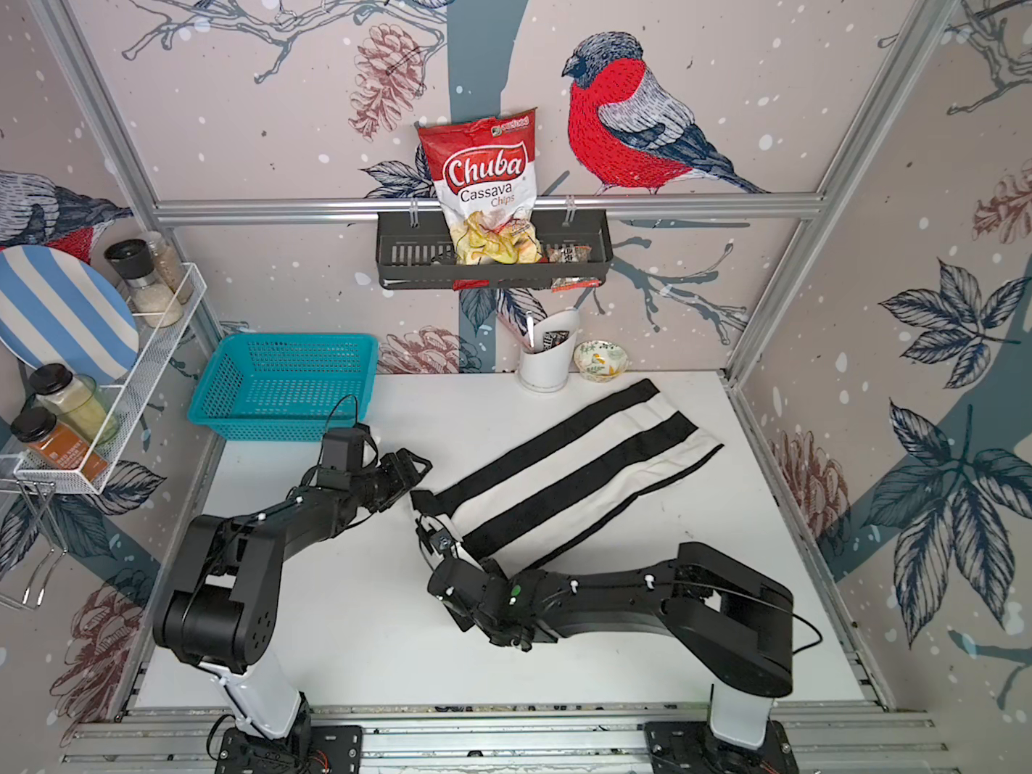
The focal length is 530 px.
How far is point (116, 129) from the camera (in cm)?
83.2
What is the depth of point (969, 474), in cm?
71.0
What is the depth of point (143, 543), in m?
0.954
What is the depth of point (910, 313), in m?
0.790
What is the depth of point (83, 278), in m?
0.777
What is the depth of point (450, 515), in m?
0.976
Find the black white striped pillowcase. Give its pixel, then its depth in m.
(513, 507), 1.002 m
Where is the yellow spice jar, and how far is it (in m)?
(75, 398), 0.656 m
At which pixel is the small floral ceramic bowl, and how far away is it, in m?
(595, 359), 1.260 m
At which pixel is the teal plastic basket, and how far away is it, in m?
(255, 387), 1.233 m
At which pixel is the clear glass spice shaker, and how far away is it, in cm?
(167, 262), 86.5 cm
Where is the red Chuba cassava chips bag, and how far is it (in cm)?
(484, 167), 80.7 cm
